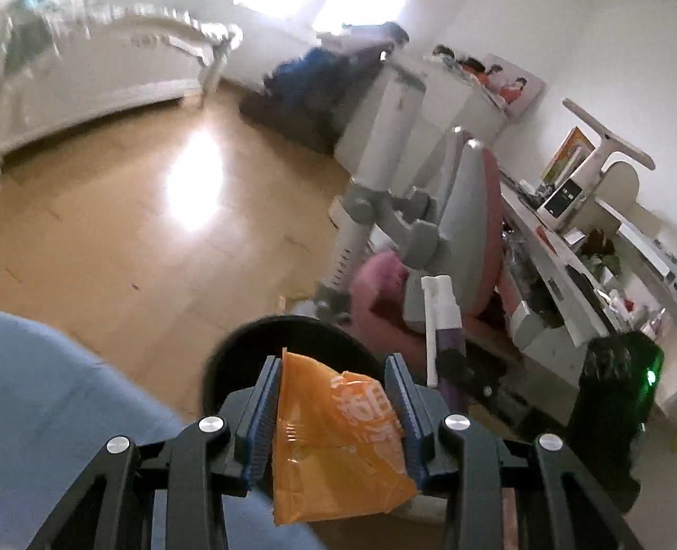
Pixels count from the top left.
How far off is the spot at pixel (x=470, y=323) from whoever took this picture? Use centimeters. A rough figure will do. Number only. 51
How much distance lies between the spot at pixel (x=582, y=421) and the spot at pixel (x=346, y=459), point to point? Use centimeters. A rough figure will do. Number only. 19
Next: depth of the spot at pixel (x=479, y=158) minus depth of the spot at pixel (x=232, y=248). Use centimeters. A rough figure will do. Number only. -71
